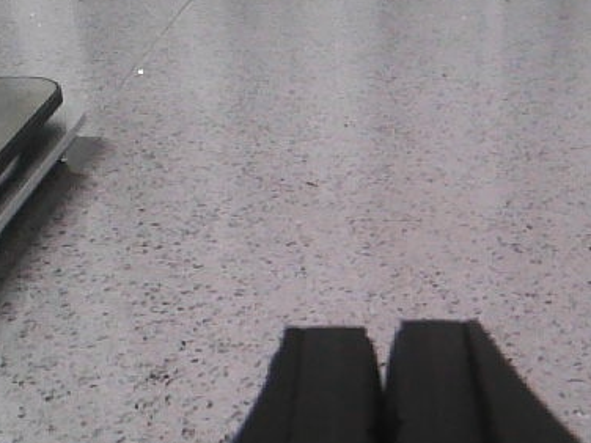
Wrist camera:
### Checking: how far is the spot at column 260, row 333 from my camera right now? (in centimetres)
26.4 centimetres

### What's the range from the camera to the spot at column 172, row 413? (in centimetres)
23.5 centimetres

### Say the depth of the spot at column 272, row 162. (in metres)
0.380 metres

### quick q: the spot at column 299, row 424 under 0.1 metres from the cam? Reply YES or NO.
YES

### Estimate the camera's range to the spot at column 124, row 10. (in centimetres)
64.1 centimetres

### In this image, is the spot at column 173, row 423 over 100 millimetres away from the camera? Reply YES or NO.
YES

